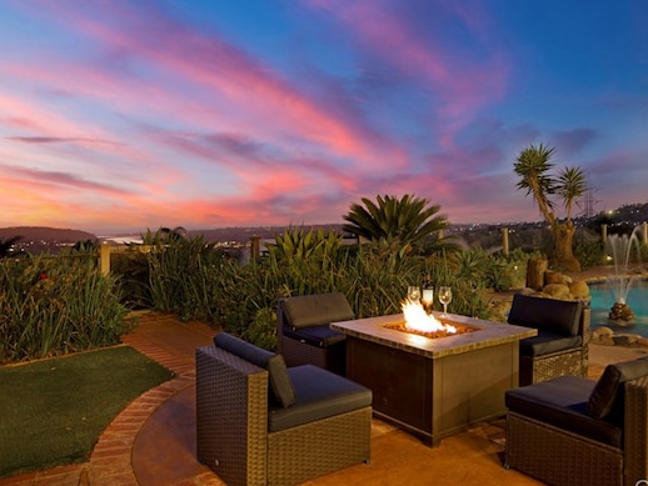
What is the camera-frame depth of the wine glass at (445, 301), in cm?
418.0
